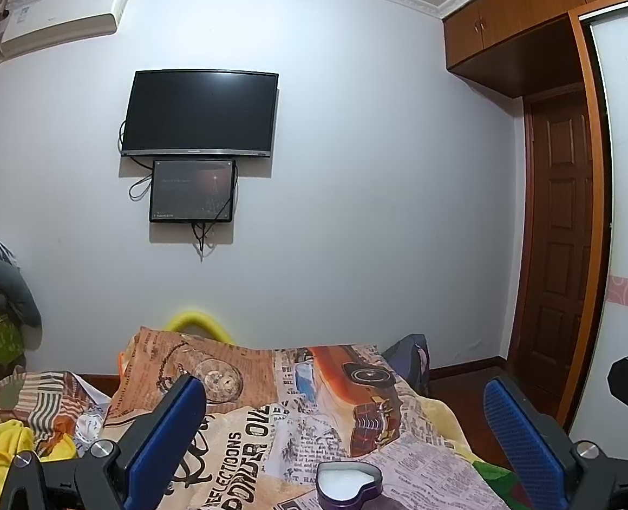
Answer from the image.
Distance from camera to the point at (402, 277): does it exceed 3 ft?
Yes.
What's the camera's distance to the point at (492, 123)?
6.3 ft.
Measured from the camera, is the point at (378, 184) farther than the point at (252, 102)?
Yes.
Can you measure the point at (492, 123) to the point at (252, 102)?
5.2 ft.
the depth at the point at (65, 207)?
4.3 ft.
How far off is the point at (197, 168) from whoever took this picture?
4.6 ft.
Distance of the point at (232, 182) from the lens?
4.8 ft.
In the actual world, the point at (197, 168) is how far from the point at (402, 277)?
4.0 ft.
